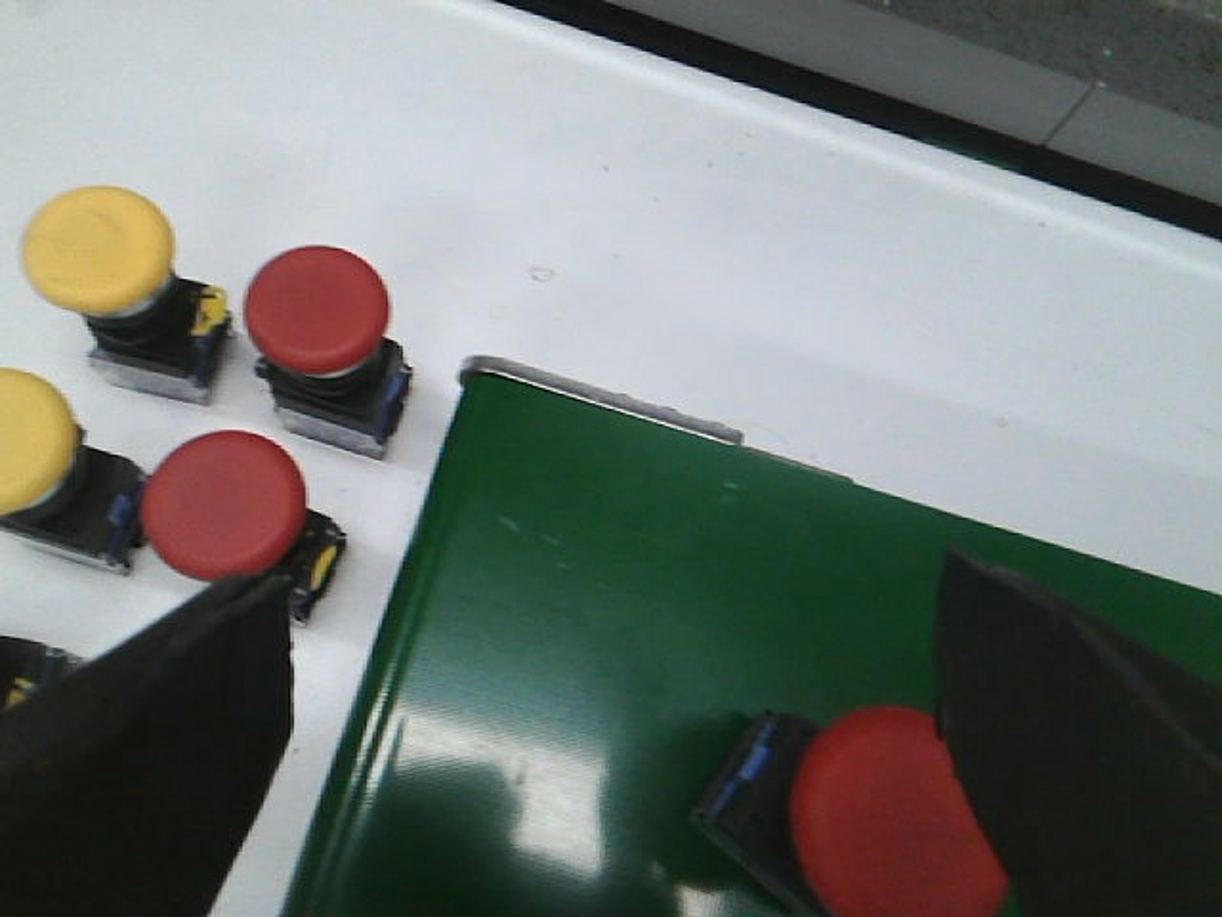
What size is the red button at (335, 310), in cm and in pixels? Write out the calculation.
Actual size ~ 3.7 cm
Opposite edges: (245, 310), (388, 310)
Apparent size = 388 - 245 = 143 px
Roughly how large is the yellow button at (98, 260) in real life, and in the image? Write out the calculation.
Actual size ~ 3.6 cm
Opposite edges: (98, 186), (98, 316)
Apparent size = 316 - 186 = 130 px
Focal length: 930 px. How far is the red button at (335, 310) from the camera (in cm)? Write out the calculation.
Distance = focal length * actual size / apparent size = 930 * 3.7 / 143 = 24.1 cm
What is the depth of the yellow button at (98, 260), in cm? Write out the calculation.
Distance = focal length * actual size / apparent size = 930 * 3.6 / 130 = 25.8 cm
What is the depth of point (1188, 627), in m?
0.256
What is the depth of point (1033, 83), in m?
0.361
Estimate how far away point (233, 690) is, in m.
0.095
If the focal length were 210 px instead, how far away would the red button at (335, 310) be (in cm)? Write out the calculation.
Distance = focal length * actual size / apparent size = 210 * 3.7 / 143 = 5.4 cm
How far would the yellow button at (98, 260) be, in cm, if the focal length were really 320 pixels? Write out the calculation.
Distance = focal length * actual size / apparent size = 320 * 3.6 / 130 = 8.9 cm
